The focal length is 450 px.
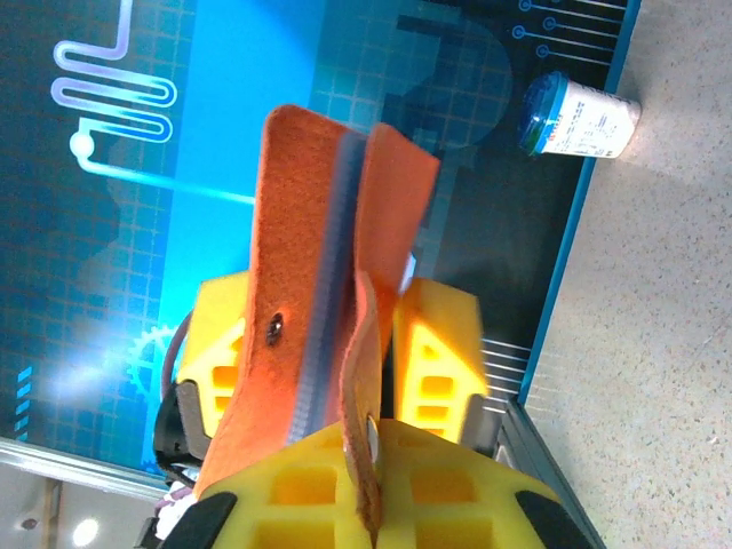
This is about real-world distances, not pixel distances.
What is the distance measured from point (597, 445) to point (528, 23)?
1.826 feet

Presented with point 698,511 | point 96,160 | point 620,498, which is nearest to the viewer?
point 698,511

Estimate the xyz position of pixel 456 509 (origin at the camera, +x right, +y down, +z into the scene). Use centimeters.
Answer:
(1.2, 3.1, 5.9)

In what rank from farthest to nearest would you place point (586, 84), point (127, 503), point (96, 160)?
point (127, 503)
point (96, 160)
point (586, 84)

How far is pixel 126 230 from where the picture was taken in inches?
28.39

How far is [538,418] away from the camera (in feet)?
1.92

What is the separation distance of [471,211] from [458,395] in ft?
1.88

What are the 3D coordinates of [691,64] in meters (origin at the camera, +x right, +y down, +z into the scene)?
(0.300, -0.199, 0.411)

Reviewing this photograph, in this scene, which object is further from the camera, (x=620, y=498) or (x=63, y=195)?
(x=63, y=195)

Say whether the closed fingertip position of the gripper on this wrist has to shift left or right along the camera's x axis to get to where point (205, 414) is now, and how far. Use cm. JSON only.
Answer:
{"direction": "left", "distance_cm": 5.0}

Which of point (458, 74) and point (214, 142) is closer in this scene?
point (458, 74)

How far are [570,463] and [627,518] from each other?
0.366ft

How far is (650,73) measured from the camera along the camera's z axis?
19.04 inches

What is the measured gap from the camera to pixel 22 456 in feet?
2.64

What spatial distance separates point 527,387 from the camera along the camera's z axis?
67.0cm

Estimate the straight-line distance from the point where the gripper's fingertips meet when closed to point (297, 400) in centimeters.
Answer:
3.2

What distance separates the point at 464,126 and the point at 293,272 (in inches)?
24.04

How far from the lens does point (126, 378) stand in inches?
30.28

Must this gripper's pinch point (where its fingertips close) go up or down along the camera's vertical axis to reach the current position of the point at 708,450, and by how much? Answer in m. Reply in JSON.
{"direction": "down", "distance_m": 0.079}

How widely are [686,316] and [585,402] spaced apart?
0.536ft

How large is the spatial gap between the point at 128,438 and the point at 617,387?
2.554 feet

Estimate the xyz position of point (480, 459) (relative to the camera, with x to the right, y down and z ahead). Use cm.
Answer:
(1.8, 2.9, 7.2)

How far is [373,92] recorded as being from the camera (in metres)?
0.66

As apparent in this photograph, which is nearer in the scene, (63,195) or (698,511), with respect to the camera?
(698,511)

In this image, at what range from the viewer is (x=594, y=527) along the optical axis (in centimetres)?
41.9

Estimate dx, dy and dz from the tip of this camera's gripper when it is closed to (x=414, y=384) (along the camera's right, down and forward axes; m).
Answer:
(0.012, -0.004, 0.038)

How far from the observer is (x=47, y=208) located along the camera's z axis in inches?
28.67
